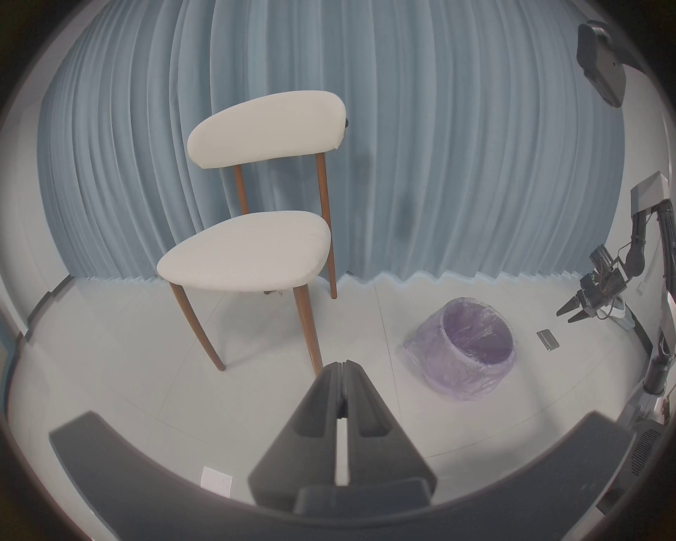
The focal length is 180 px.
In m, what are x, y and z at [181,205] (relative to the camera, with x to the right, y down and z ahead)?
(-0.760, -0.318, 0.690)

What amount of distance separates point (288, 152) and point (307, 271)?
394 millimetres

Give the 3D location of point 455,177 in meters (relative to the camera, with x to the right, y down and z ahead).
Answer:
(0.506, -0.401, 0.651)

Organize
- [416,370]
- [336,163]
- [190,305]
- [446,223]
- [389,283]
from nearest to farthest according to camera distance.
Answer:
[190,305], [416,370], [336,163], [446,223], [389,283]

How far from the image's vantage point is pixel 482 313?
0.455 meters

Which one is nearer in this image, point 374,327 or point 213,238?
point 213,238

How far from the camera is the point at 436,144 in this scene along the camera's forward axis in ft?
1.900

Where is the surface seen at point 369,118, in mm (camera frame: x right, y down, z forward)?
(111, -524, 509)

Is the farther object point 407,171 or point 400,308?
point 400,308

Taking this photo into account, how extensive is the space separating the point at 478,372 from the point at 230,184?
38.53 inches

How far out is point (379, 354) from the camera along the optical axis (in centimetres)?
61.3

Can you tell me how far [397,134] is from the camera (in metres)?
0.585

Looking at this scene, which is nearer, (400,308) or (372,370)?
(372,370)

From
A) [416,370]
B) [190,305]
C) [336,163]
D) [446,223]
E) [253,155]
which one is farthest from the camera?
[446,223]

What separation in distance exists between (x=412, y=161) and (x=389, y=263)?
505 mm

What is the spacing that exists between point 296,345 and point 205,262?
46.6 centimetres

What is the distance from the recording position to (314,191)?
2.394ft

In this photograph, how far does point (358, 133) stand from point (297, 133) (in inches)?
11.14

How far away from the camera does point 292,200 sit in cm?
71.8

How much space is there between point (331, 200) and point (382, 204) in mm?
215

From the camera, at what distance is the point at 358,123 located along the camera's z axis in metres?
0.546

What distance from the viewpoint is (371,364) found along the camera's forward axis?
0.581m

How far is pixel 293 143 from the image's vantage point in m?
0.429
